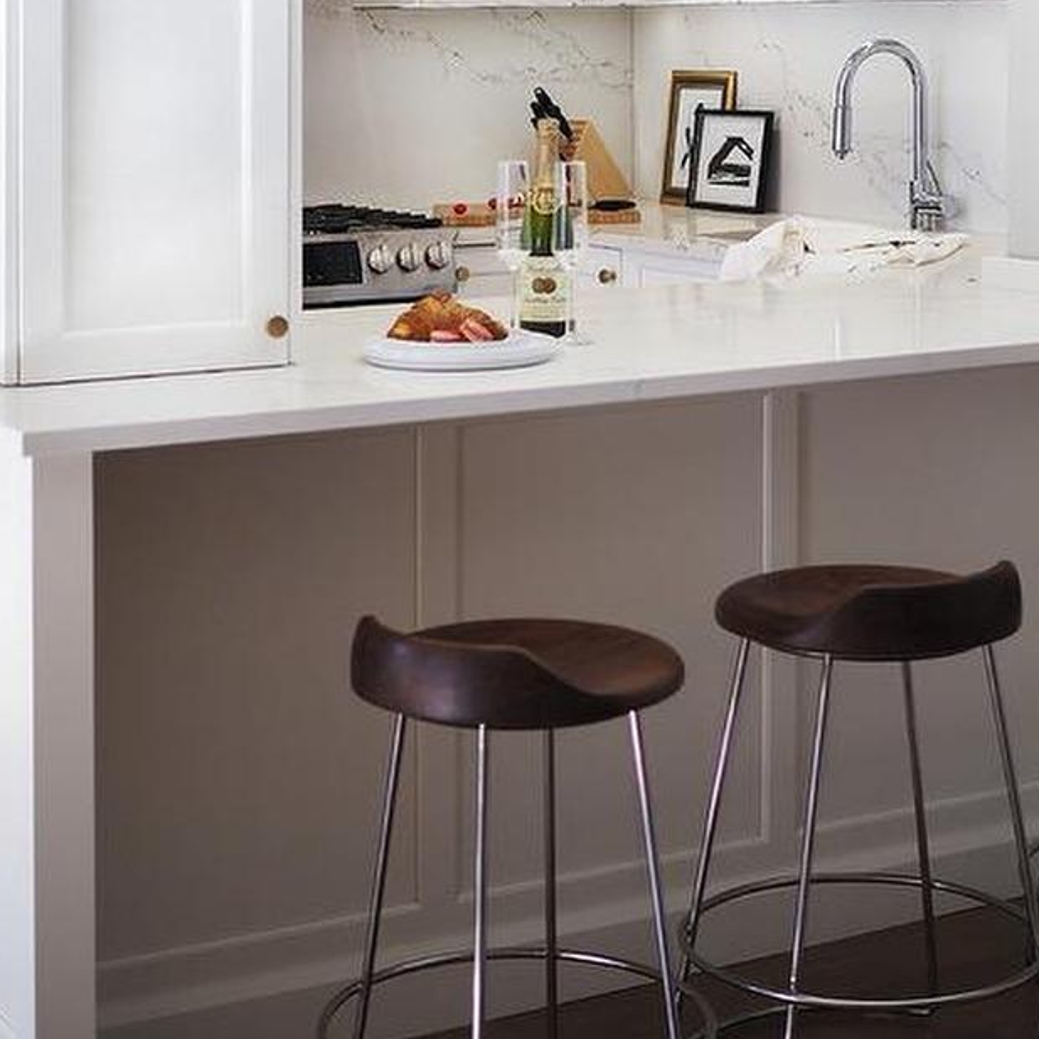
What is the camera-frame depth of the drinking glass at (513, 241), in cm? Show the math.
Edges: (521, 159), (512, 323)
Real size parallel to the image plane: about 24.2 cm
Size in pixels = sqrt((521 - 512)^2 + (323 - 159)^2) = 164 px
Focal length: about 2410 px
Distance from the camera = focal length * real size / size in pixels = 2410 * 24.2 / 164 = 355.6 cm
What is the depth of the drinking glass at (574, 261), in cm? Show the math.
Edges: (574, 158), (574, 342)
Real size parallel to the image plane: about 26.8 cm
Size in pixels = 342 - 158 = 184 px
Distance from the camera = focal length * real size / size in pixels = 2410 * 26.8 / 184 = 351.0 cm
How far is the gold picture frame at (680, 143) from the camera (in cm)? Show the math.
Edges: (692, 70), (682, 205)
Real size parallel to the image plane: about 36.5 cm
Size in pixels = sqrt((692 - 682)^2 + (205 - 70)^2) = 135 px
Distance from the camera = focal length * real size / size in pixels = 2410 * 36.5 / 135 = 651.6 cm
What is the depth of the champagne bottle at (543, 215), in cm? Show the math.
Edges: (544, 117), (543, 336)
Real size parallel to the image plane: about 32.3 cm
Size in pixels = sqrt((544 - 543)^2 + (336 - 117)^2) = 219 px
Distance from the camera = focal length * real size / size in pixels = 2410 * 32.3 / 219 = 355.4 cm
